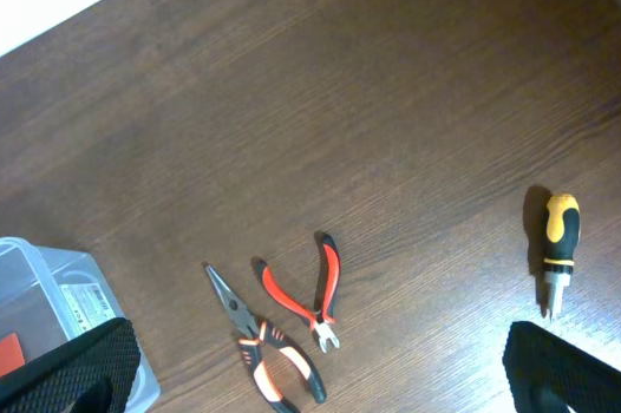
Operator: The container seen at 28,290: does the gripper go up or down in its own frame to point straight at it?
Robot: down
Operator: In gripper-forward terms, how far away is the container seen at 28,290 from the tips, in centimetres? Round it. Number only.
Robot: 24
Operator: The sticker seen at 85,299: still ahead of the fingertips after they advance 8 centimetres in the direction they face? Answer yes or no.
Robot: Yes.
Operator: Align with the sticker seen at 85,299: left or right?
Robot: left
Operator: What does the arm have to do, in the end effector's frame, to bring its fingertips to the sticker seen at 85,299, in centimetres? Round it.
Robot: 20 to the left, 14 down, 18 forward
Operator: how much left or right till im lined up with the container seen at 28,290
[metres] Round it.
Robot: 0.30 to the left
